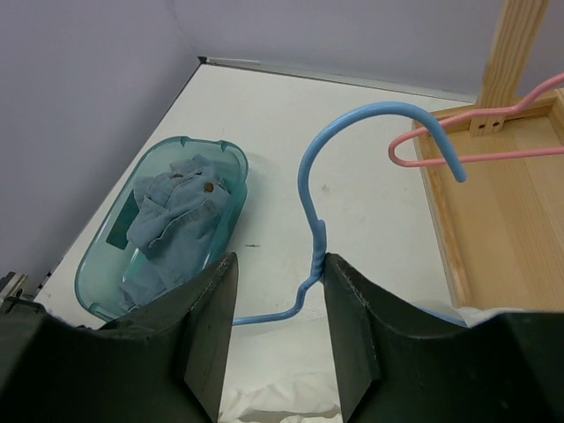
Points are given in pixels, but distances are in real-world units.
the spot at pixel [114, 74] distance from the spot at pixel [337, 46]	0.51 m
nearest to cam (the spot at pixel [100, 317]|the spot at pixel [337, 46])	The spot at pixel [100, 317]
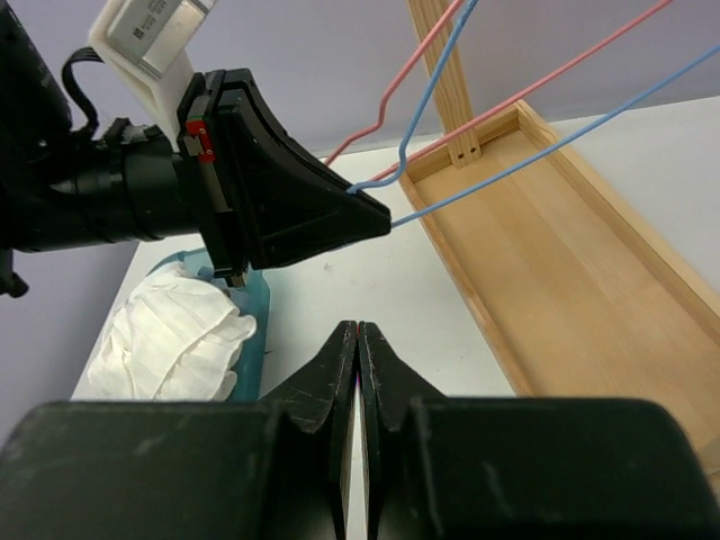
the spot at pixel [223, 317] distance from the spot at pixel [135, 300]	0.15 m
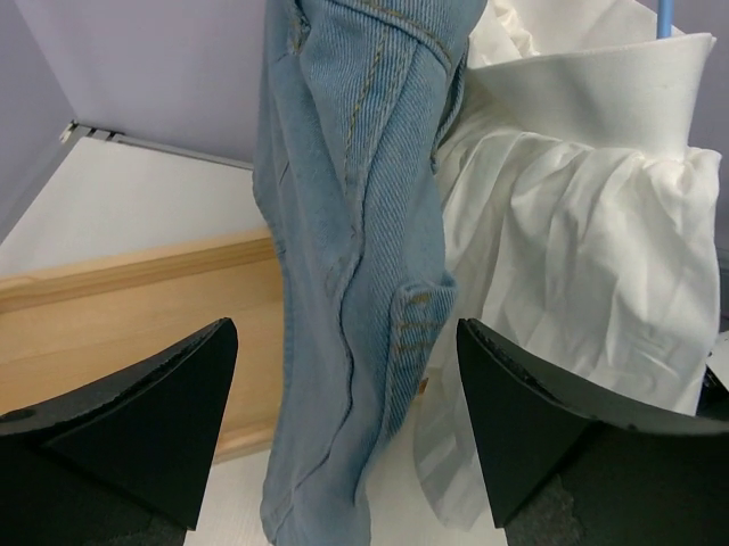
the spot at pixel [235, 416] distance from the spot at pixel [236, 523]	0.10 m
